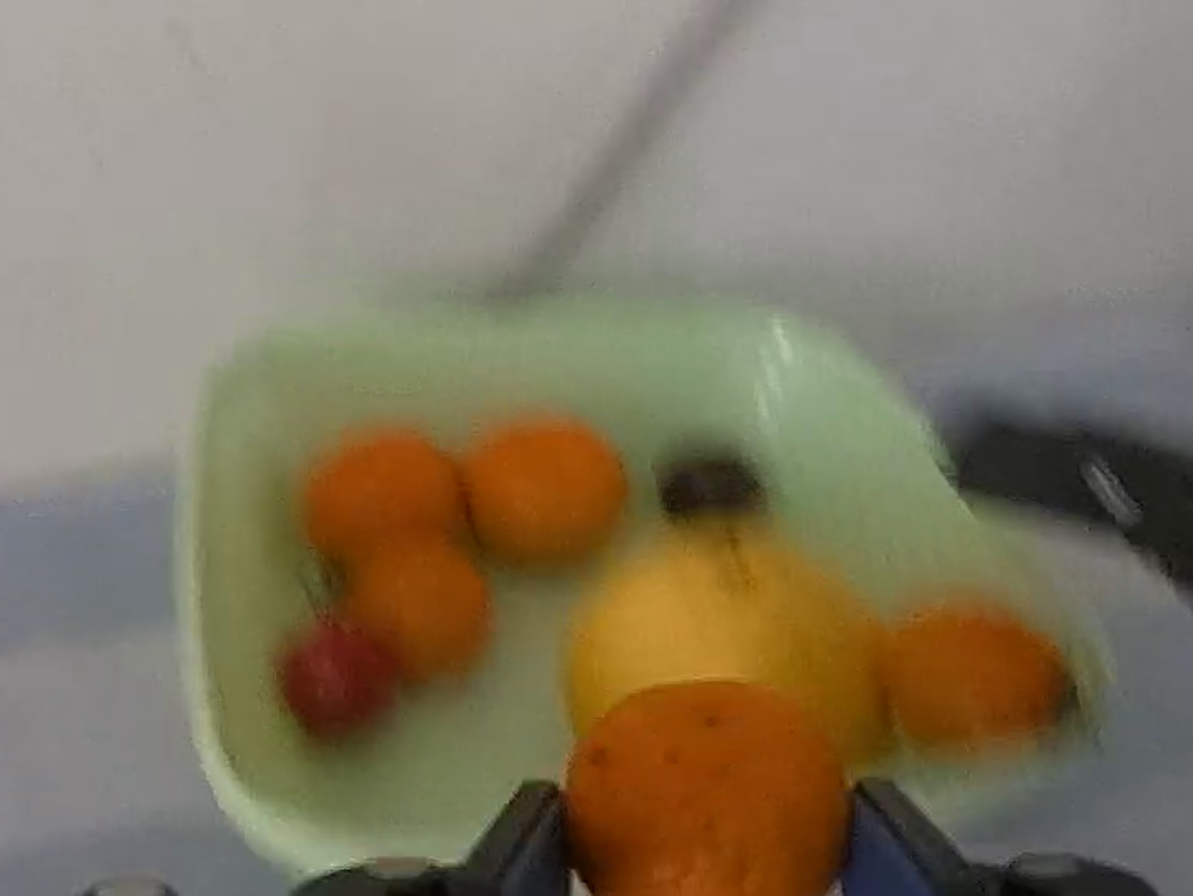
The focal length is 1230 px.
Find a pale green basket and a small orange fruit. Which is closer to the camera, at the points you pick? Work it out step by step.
Pale green basket: at (845, 458), depth ≈ 31.9 cm
Small orange fruit: at (413, 592), depth ≈ 25.7 cm
Depths: 25.7 < 31.9
Closer: small orange fruit
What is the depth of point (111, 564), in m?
0.285
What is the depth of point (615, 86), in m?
0.324
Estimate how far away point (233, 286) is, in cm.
30.3
